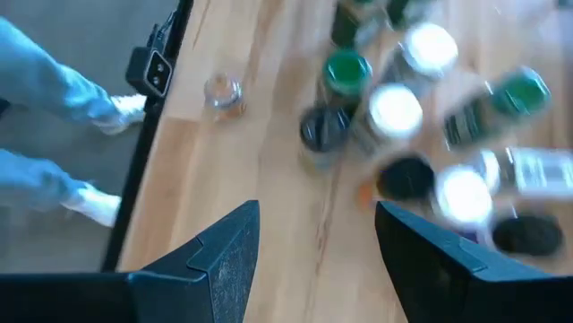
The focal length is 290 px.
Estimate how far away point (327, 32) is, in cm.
40.2
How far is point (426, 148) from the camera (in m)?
0.361
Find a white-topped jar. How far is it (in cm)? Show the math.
Pixel: (387, 125)
Edge pixels: (372, 93), (397, 142)
Size in the image = √((397 − 372)² + (142 − 93)²) = 55 px
Physical size ≈ 5.0 cm
Distance = focal length × physical size ÷ size in the image = 290 × 5.0 ÷ 55 = 26.4 cm
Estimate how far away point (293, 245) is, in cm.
33.8
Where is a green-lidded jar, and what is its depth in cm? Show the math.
Pixel: (508, 104)
Edge pixels: (484, 90), (505, 130)
Size in the image = √((505 − 484)² + (130 − 90)²) = 45 px
Physical size ≈ 4.4 cm
Distance = focal length × physical size ÷ size in the image = 290 × 4.4 ÷ 45 = 28.4 cm
